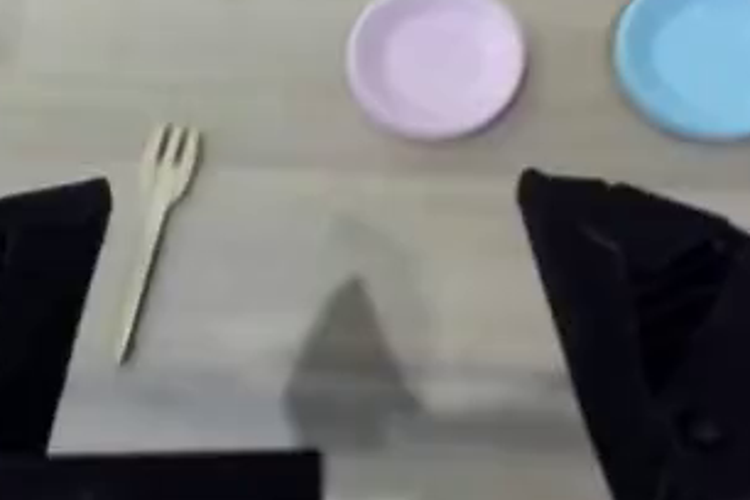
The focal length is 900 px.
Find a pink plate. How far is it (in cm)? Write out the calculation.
Location: (432, 60)
Opposite edges: (346, 58), (525, 58)
Apparent size = 525 - 346 = 179 px
Physical size ≈ 8.0 cm
Distance from the camera = focal length × physical size / apparent size = 900 × 8.0 / 179 = 40.2 cm
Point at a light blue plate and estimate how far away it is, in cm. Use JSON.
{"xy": [714, 50], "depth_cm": 38.8}
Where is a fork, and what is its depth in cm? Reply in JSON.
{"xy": [150, 236], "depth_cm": 41.3}
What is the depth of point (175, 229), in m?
0.41
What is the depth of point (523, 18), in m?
0.41
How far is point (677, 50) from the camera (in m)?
0.39
